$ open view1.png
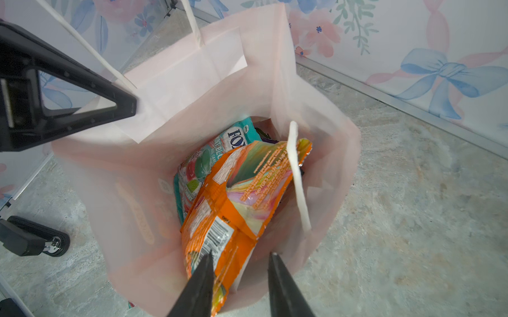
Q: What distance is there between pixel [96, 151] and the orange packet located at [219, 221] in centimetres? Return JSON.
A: {"answer_cm": 12.7}
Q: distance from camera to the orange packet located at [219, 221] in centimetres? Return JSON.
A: {"answer_cm": 13.5}
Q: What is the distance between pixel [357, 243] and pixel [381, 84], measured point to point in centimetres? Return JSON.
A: {"answer_cm": 32.5}
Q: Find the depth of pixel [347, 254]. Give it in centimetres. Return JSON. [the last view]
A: {"answer_cm": 34.5}
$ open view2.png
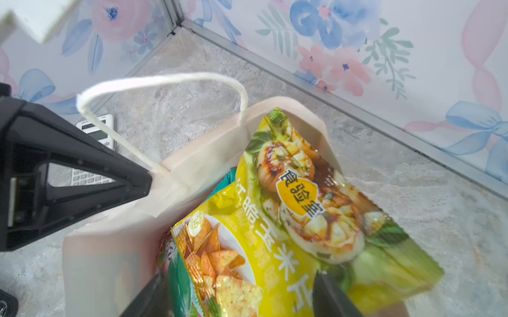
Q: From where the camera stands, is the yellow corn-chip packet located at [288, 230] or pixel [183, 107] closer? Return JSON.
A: {"answer": "yellow corn-chip packet located at [288, 230]"}
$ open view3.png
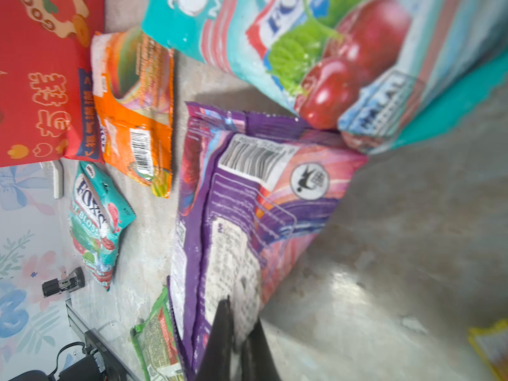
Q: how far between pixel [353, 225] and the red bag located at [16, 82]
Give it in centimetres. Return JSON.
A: {"answer_cm": 28.2}
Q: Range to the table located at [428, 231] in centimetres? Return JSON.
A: {"answer_cm": 9.1}
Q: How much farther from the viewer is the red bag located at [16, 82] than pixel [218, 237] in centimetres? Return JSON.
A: {"answer_cm": 6.3}
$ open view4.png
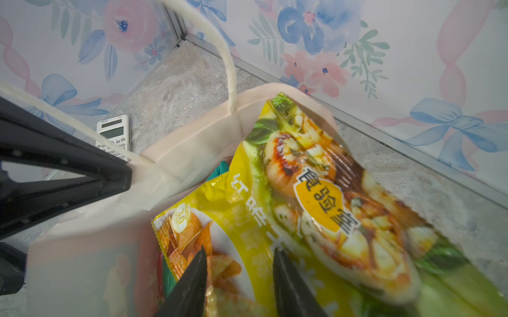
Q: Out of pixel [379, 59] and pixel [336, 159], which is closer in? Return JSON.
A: {"answer": "pixel [336, 159]"}
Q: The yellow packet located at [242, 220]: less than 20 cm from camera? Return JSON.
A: {"answer": true}
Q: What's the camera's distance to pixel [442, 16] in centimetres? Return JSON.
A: {"answer_cm": 22.5}
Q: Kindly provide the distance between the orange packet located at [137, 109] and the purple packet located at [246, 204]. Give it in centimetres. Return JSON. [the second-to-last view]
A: {"answer_cm": 12.5}
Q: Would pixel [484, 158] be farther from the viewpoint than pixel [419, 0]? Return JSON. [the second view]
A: {"answer": true}
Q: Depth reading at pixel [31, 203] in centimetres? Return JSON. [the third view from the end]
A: {"answer_cm": 12.9}
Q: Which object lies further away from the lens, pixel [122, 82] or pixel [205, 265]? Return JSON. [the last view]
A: {"answer": "pixel [122, 82]"}
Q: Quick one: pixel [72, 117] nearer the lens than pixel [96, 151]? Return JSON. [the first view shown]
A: {"answer": true}
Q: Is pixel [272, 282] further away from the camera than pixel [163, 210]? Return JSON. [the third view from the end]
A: {"answer": false}
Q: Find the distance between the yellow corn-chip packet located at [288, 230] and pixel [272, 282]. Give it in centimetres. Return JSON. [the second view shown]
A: {"answer_cm": 3.0}
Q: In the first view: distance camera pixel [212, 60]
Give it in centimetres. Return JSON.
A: {"answer_cm": 16.4}
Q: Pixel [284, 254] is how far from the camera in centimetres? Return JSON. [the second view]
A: {"answer_cm": 14.7}
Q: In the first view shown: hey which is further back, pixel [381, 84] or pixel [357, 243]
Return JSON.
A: {"answer": "pixel [381, 84]"}
